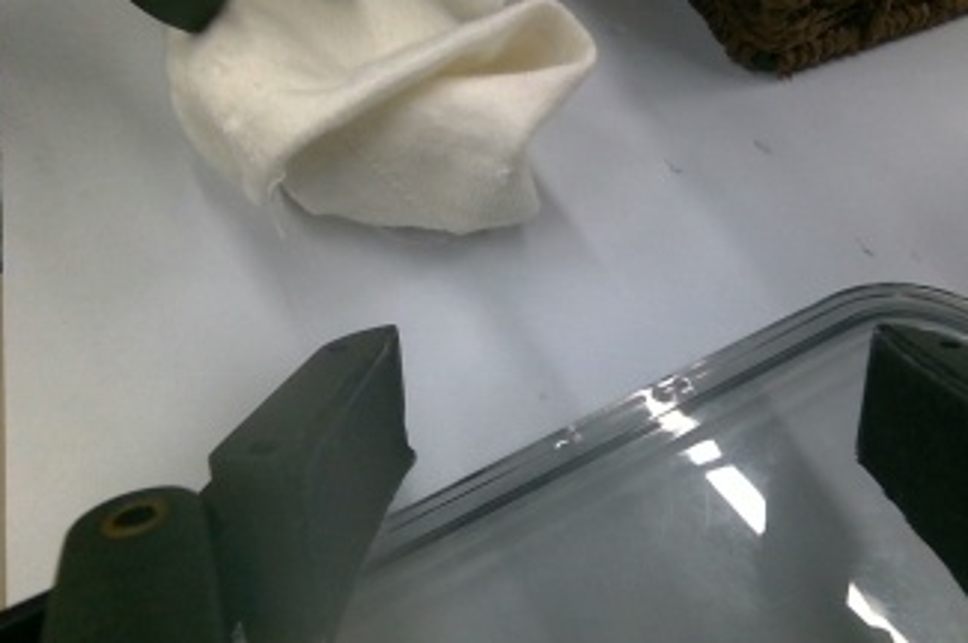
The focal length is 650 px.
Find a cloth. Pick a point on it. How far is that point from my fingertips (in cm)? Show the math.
Where the fingertips would meet: pixel (625, 361), depth ≈ 11.2 cm
Cloth: pixel (370, 78), depth ≈ 10.9 cm
Forward = object depth − fingertip depth = 10.9 − 11.2 = -0.3 cm
Right of the fingertips ≈ -4.3 cm
Down from the fingertips ≈ -4.8 cm
Distance = √(forward² + right² + down²) = √((-0.3)² + (-4.3)² + (-4.8)²) = 6.5 cm
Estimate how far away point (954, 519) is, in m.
0.075
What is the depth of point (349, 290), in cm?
14.1
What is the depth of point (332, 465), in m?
0.070
